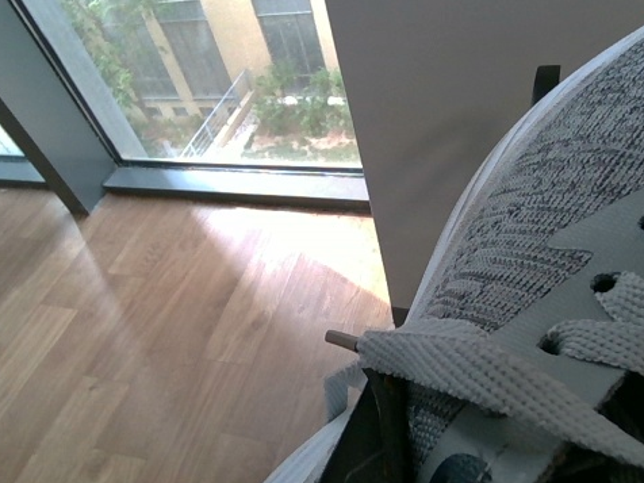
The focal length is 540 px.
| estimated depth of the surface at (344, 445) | 7.0 cm |
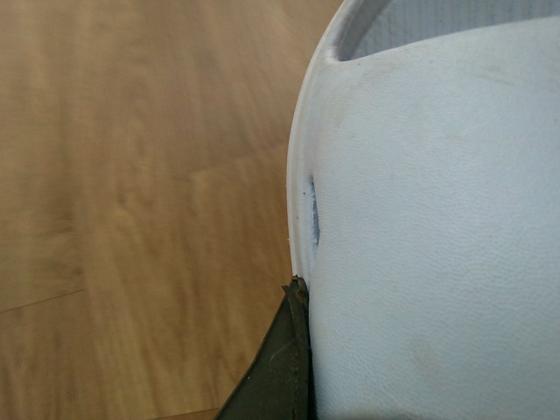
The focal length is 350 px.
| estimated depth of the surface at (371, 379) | 6.3 cm |
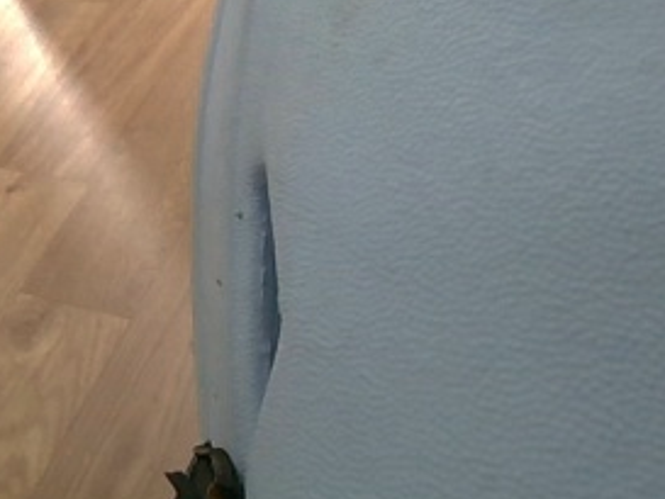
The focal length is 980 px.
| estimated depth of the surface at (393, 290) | 7.5 cm |
